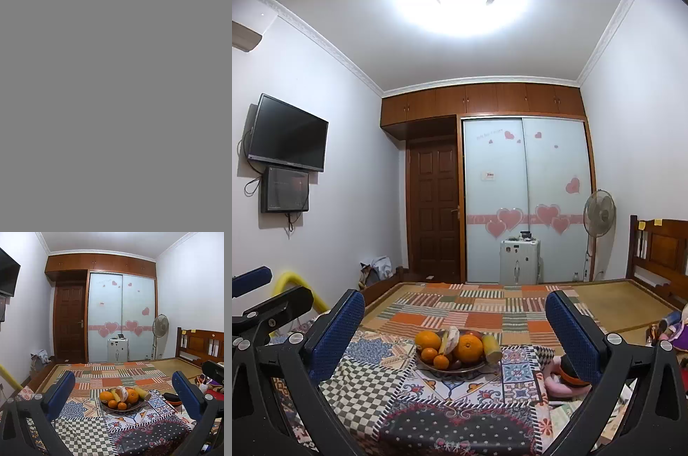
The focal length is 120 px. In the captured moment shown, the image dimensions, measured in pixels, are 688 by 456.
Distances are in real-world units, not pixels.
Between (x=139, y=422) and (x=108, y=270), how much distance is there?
2540 mm

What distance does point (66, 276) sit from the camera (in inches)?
91.05

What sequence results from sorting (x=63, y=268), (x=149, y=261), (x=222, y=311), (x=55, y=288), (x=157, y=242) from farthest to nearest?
(x=55, y=288)
(x=149, y=261)
(x=63, y=268)
(x=157, y=242)
(x=222, y=311)

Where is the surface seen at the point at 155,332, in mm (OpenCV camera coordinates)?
(748, -201, 1941)

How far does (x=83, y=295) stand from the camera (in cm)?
272.3

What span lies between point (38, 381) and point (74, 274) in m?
2.343

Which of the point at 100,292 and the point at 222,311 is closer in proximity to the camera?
the point at 222,311

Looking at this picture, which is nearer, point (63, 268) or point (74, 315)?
point (63, 268)

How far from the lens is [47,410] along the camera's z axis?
0.069 meters

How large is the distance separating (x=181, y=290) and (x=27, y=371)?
2.892 metres

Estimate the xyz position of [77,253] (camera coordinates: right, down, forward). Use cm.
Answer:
(-81.7, -195.3, 193.1)

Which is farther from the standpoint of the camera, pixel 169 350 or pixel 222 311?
pixel 169 350

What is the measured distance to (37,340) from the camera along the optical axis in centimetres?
200.8

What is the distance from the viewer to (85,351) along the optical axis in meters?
2.321

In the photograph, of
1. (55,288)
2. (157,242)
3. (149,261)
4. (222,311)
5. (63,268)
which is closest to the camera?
(222,311)

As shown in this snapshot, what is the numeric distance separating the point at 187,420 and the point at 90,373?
43.03 inches

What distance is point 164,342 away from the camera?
2.210 m

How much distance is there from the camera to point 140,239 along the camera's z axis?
150.9cm

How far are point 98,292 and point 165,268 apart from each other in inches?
59.06

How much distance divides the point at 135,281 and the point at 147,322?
0.955m

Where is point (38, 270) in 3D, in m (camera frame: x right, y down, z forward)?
(-1.482, -1.384, 1.613)

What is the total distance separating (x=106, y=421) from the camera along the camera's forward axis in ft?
1.194

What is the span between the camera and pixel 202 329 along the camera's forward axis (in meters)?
1.217
